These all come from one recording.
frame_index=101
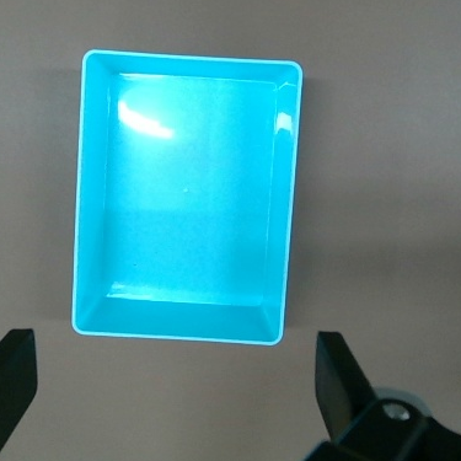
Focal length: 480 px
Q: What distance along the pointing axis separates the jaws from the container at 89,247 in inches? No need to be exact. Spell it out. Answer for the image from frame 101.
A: sixteen inches
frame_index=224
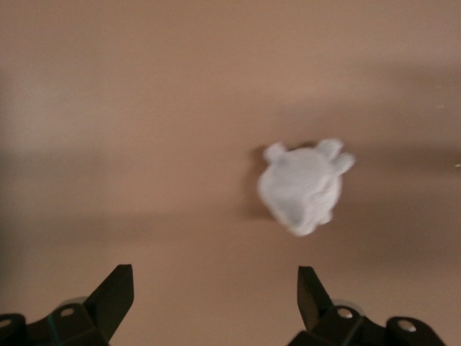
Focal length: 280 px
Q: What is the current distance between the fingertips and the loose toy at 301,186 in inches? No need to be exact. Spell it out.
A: seven inches
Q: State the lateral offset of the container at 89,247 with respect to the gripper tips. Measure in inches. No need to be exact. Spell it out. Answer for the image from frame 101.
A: left: five inches
